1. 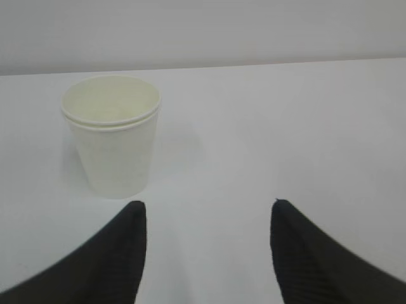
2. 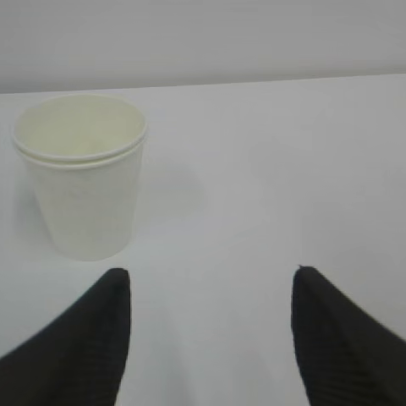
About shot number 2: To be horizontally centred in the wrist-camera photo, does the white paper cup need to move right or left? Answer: right
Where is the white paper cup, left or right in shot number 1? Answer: left
